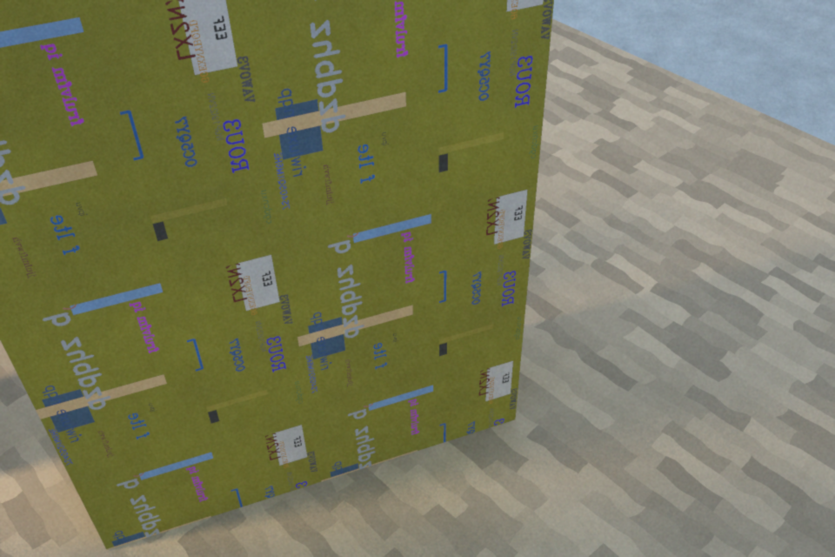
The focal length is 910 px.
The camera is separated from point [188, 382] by 36 centimetres.
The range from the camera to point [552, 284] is 53 centimetres.
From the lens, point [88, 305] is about 32 centimetres away.
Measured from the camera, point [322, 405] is 40 centimetres away.
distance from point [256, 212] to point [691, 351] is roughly 28 centimetres
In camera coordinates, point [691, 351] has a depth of 50 centimetres.
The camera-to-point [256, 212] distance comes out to 32 centimetres.
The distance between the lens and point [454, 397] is 43 centimetres.
